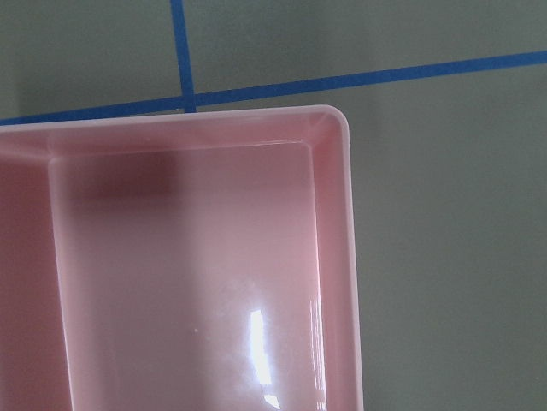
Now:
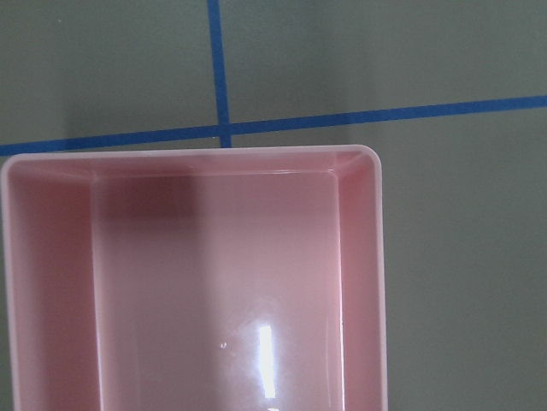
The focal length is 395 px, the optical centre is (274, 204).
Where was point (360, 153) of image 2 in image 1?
[324, 114]
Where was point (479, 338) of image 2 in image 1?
[466, 311]
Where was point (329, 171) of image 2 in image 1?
[301, 141]
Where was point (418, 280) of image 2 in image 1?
[401, 253]
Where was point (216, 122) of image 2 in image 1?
[180, 93]
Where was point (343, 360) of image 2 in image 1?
[324, 339]
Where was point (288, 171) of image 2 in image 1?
[259, 143]
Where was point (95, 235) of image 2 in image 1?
[57, 220]
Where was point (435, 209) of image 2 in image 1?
[417, 178]
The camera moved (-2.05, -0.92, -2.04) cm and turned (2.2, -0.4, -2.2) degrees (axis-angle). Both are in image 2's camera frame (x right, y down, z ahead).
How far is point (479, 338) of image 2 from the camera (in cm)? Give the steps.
Match in image 1: (466, 311)
Lens distortion: small
Without the rotation = (466, 311) rotated by (-2.2, 0.4, 2.2) degrees = (467, 335)
Parallax in x = 467 - 479 = -12 px
Pixels from centre = 467 - 274 = 193 px
Depth = (focal length * move right - pixels from centre * move ahead) / parallax = (395 * (-2.05) - 193 * (-2.04)) / (-12) = (-809.75 - (-393.72)) / (-12) = -416.03 / (-12) = 34.7 cm
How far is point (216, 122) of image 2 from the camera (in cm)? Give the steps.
Match in image 1: (180, 93)
Lens distortion: small
Without the rotation = (180, 93) rotated by (-2.2, 0.4, 2.2) degrees = (188, 106)
Parallax in x = 188 - 216 = -28 px
Pixels from centre = 188 - 274 = -86 px
Depth = (focal length * move right - pixels from centre * move ahead) / parallax = (395 * (-2.05) - (-86) * (-2.04)) / (-28) = (-809.75 - 175.44) / (-28) = -985.19 / (-28) = 35.2 cm
